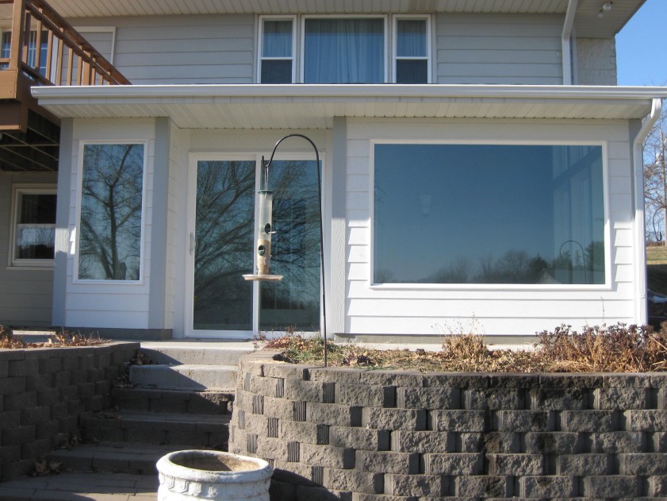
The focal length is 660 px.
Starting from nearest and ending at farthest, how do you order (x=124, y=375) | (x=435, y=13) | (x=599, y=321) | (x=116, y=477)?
(x=116, y=477), (x=124, y=375), (x=599, y=321), (x=435, y=13)

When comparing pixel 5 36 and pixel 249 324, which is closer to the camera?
pixel 249 324

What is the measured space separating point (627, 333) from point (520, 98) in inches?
119

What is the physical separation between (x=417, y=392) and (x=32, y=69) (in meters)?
5.79

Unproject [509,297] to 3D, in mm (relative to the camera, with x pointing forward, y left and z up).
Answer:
(7069, -1890, -501)

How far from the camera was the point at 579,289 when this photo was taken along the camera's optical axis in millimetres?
7032

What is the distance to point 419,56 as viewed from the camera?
9.08 meters

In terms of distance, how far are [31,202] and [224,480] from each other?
24.8 feet

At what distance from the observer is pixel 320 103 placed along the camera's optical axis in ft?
22.5

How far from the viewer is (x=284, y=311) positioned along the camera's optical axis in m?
7.79

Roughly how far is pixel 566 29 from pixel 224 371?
662 cm

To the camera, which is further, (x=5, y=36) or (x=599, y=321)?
(x=5, y=36)

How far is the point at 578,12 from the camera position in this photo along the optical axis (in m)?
8.83

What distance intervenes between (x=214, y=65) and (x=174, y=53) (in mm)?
625

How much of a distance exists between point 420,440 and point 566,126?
185 inches

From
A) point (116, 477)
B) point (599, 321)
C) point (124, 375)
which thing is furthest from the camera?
point (599, 321)

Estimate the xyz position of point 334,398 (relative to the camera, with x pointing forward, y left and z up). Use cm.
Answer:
(386, 0, -86)

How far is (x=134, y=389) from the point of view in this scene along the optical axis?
555 centimetres

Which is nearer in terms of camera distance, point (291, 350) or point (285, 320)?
point (291, 350)

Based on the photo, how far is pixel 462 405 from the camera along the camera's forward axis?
12.3 feet

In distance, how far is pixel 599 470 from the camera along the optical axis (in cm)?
371

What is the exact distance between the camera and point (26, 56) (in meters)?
7.09

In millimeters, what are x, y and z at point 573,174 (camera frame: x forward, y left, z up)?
(7210, -2646, 839)
